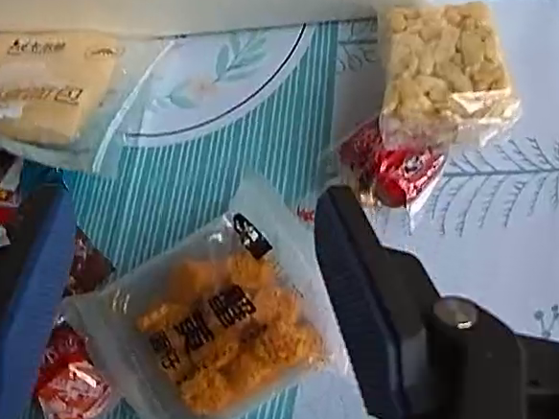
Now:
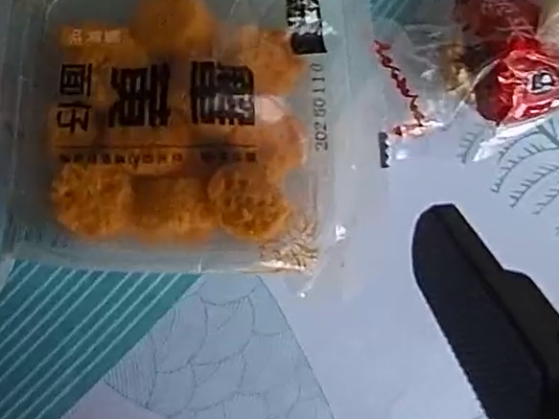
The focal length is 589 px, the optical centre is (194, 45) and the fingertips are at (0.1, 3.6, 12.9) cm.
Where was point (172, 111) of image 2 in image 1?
[213, 329]
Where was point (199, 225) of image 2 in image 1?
[264, 373]
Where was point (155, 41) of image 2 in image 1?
[186, 298]
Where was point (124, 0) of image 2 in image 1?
[158, 288]
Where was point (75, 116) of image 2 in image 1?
[170, 359]
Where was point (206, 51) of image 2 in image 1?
[212, 288]
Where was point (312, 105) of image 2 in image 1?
[281, 280]
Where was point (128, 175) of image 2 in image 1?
[214, 371]
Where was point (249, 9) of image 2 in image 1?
[222, 252]
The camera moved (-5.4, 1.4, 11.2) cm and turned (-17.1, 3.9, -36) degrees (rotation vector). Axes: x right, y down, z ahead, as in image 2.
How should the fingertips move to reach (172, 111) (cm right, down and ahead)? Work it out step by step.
Match in image 1: (213, 329)
Lens distortion: too large to triangulate
Depth ≈ 15.4 cm
Right of the camera = (x - centre x) × depth / focal length = (172 - 194) × 15.4 / 589 = -0.6 cm
Down from the camera = (y - centre y) × depth / focal length = (111 - 45) × 15.4 / 589 = 1.7 cm
Offset = (right, down, depth) - fingertips = (-0.6, 1.7, 15.4) - (0.1, 3.6, 12.9) = (-0.7, -1.9, 2.5) cm
Is that point where the fingertips would close? no
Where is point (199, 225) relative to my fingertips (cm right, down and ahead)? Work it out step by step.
Match in image 1: (264, 373)
Lens distortion: too large to triangulate
Depth ≈ 14.9 cm
Right of the camera = (x - centre x) × depth / focal length = (199 - 194) × 14.9 / 589 = 0.1 cm
Down from the camera = (y - centre y) × depth / focal length = (225 - 45) × 14.9 / 589 = 4.6 cm
Offset = (right, down, depth) - fingertips = (0.1, 4.6, 14.9) - (0.1, 3.6, 12.9) = (0.0, 1.0, 2.0) cm
Is that point where the fingertips would close? no
